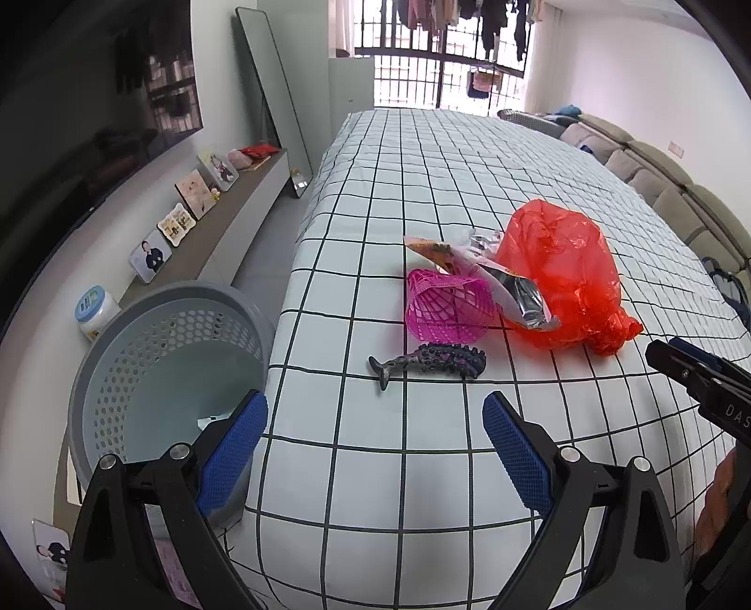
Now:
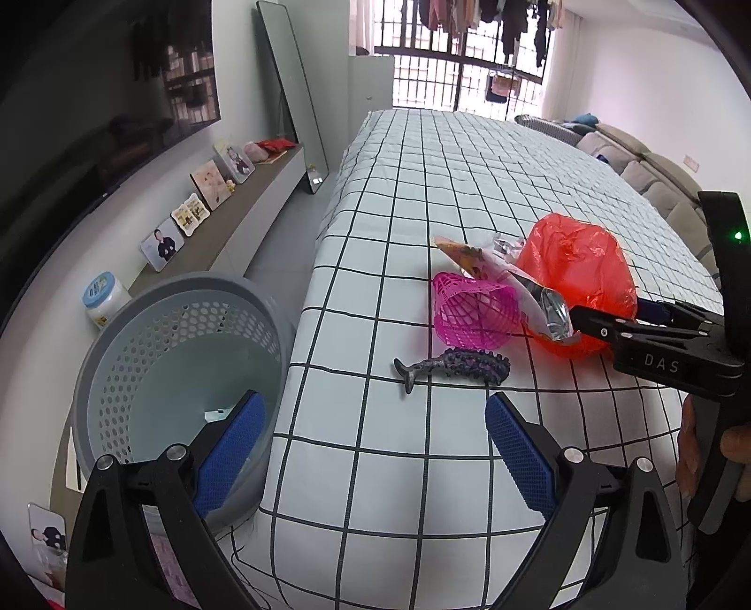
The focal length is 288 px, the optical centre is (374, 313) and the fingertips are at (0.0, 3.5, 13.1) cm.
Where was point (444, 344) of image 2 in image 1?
[417, 340]
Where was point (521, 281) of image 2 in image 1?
[492, 273]
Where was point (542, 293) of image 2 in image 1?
[516, 282]
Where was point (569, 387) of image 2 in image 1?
[550, 378]
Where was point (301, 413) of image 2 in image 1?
[280, 413]
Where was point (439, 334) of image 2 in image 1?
[412, 331]
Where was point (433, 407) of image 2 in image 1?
[410, 403]
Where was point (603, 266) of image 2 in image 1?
[585, 255]
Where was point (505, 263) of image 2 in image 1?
[477, 257]
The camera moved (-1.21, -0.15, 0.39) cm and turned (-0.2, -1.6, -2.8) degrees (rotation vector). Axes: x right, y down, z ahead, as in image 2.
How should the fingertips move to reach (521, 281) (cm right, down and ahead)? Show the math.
Same point in image 1: (492, 273)
Lens distortion: too large to triangulate
Depth by eye: about 16.7 cm
Right of the camera: about 9.4 cm
Down from the camera: about -2.0 cm
Offset = (right, down, depth) - fingertips = (9.4, -2.0, 16.7) - (0.0, 3.5, 13.1) = (9.4, -5.5, 3.6) cm
Between the fingers? no
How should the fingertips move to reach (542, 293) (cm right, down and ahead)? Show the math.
Same point in image 1: (516, 282)
Lens distortion: too large to triangulate
Depth by eye: about 15.7 cm
Right of the camera: about 10.5 cm
Down from the camera: about -1.2 cm
Offset = (right, down, depth) - fingertips = (10.5, -1.2, 15.7) - (0.0, 3.5, 13.1) = (10.5, -4.7, 2.6) cm
Between the fingers? no
